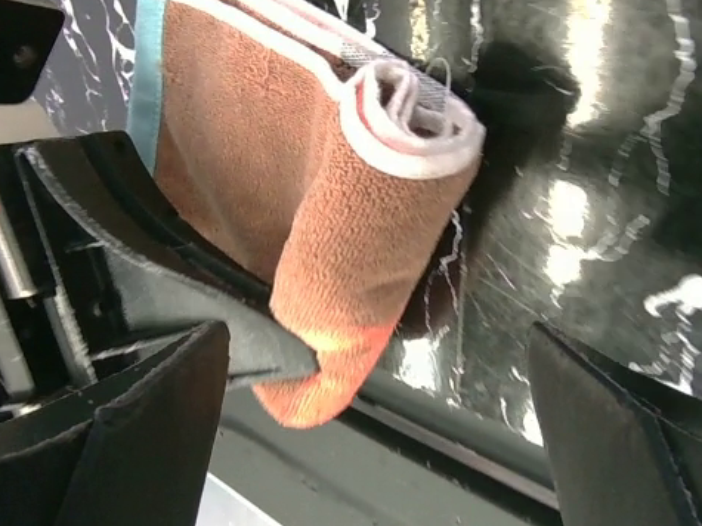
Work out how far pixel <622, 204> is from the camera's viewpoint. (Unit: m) 0.162 meters
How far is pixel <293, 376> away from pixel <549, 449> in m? 0.100 meters
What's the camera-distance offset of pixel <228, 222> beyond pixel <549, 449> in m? 0.129 meters
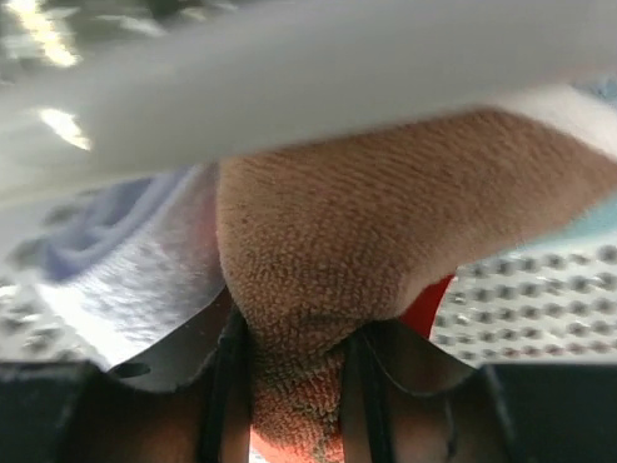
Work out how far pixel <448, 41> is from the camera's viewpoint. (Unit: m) 0.132 meters
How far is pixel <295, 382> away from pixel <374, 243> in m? 0.035 meters
